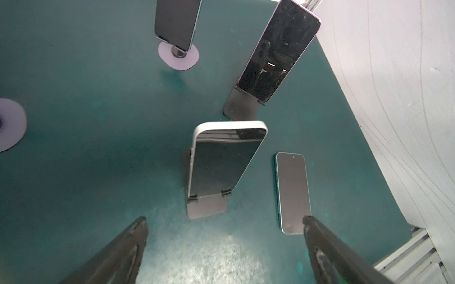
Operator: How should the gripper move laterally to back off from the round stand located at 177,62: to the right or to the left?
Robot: right
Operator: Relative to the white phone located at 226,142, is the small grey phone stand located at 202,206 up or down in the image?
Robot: down
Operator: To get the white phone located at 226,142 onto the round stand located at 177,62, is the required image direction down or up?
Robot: up
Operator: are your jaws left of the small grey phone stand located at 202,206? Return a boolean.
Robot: False
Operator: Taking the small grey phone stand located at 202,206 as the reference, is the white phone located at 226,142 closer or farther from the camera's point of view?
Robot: closer
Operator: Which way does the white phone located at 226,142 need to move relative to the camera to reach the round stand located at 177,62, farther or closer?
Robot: farther
